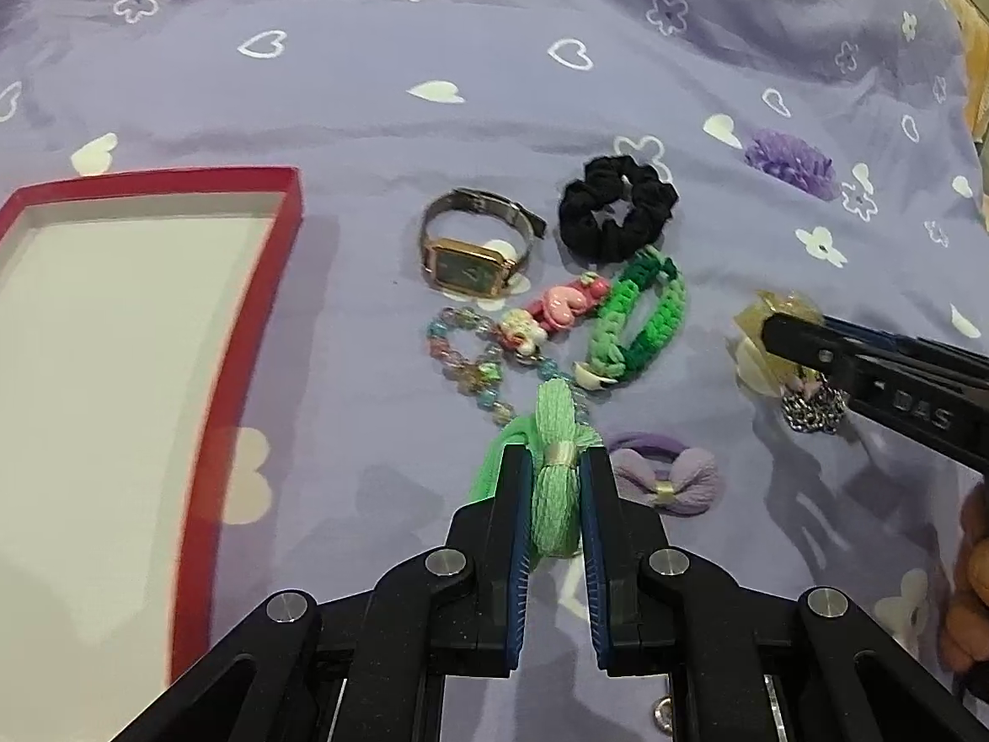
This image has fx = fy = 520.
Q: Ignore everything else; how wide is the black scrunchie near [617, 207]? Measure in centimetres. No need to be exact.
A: I'd estimate 5 centimetres.
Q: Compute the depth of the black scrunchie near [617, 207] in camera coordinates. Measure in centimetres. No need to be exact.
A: I'd say 27 centimetres.
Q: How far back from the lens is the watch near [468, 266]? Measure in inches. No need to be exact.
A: 9 inches from the camera.
